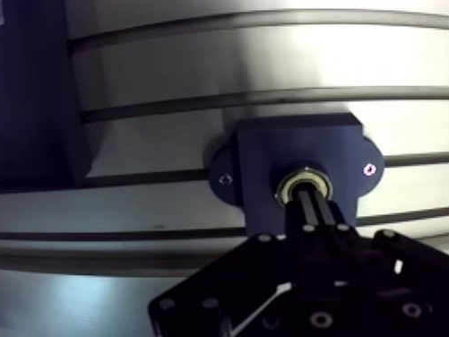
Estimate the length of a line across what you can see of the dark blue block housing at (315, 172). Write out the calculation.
Real size ≈ 11.9 cm
Edge pixels: (207, 180), (384, 168)
Size in the image = √((384 − 207)² + (180 − 168)²) = 177 px
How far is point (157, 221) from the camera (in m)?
0.252
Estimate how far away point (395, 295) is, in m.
0.088
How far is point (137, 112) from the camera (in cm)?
22.0
